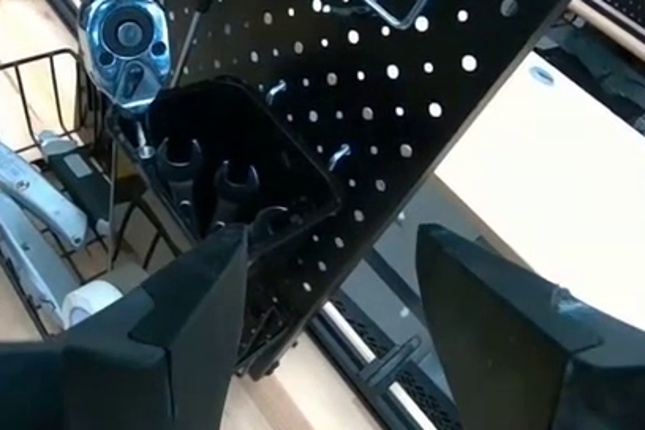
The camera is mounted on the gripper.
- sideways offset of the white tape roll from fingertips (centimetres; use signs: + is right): -13
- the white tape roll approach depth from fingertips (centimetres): 16
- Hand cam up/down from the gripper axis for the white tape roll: down
